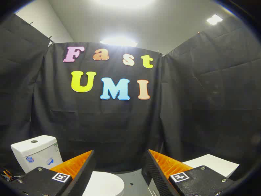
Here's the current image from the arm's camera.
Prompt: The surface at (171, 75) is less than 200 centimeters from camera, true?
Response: yep

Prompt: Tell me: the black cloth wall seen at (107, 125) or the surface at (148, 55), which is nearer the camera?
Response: black cloth wall seen at (107, 125)

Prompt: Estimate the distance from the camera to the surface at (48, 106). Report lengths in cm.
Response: 101

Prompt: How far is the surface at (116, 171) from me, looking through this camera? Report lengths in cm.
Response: 100

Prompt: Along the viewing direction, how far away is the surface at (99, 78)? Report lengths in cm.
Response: 132

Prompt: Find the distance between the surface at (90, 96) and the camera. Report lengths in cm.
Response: 121

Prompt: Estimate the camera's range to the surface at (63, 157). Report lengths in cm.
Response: 89

